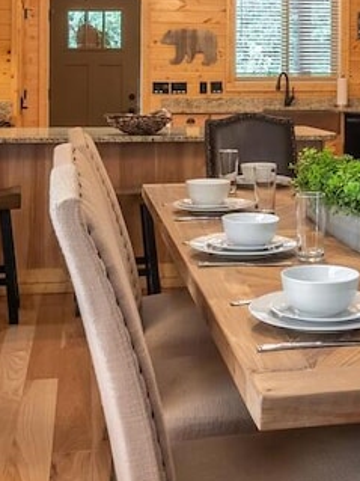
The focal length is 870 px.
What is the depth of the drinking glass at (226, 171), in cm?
317.0
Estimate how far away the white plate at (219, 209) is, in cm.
263.9
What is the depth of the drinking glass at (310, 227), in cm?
194.7
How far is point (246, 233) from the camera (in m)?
2.014
